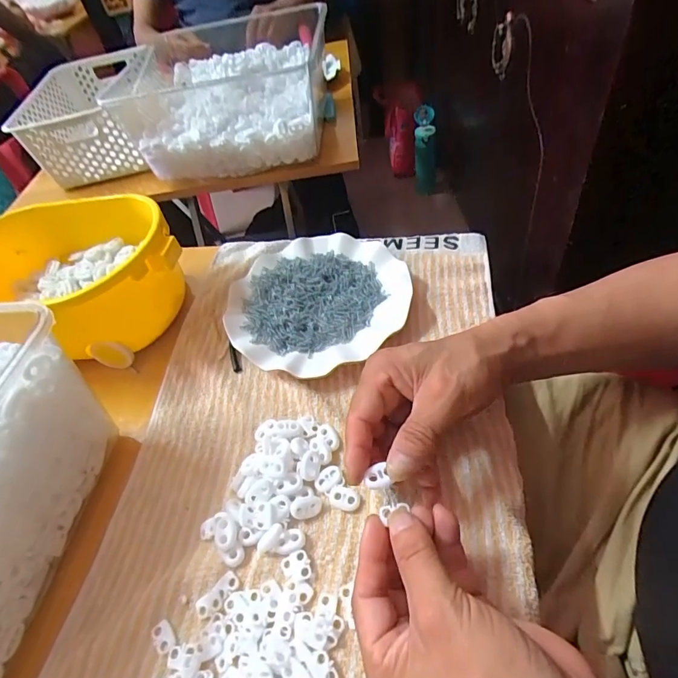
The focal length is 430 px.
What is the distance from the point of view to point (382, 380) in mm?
283

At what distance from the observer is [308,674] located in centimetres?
25.0

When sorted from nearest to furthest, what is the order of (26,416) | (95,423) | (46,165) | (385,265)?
(26,416) < (95,423) < (385,265) < (46,165)

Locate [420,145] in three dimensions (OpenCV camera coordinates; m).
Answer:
(0.286, -0.676, 1.506)

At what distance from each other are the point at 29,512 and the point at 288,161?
537mm

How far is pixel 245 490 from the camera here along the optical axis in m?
0.32

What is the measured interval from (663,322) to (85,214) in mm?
562

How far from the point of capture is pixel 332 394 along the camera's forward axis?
37.8 centimetres

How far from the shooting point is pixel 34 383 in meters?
0.28

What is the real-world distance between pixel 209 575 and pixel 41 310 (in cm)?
21.2

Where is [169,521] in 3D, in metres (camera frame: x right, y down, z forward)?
(-0.129, 0.140, 0.329)

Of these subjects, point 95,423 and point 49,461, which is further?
point 95,423

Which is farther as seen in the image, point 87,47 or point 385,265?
point 87,47

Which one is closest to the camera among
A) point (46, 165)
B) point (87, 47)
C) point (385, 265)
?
point (385, 265)

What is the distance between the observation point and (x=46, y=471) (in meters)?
0.29

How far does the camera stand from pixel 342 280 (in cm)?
45.2

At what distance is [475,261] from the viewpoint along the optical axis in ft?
1.49

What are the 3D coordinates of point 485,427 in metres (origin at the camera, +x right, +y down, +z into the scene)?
(0.110, 0.067, 0.324)

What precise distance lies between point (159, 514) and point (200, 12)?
4.381ft

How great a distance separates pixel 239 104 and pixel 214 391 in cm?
47.6

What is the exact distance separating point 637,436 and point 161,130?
28.47 inches

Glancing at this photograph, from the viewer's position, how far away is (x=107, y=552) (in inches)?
12.75

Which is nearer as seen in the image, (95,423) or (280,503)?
(280,503)
